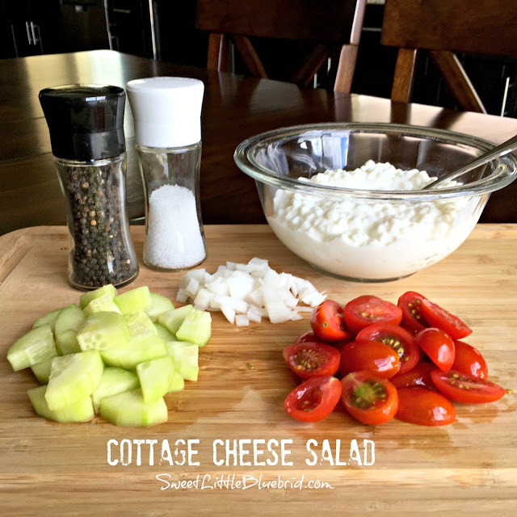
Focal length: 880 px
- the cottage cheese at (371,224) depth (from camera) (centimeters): 59
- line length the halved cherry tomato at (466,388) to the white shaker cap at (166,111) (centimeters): 26
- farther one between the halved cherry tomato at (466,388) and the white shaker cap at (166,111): white shaker cap
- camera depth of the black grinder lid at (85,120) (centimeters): 56
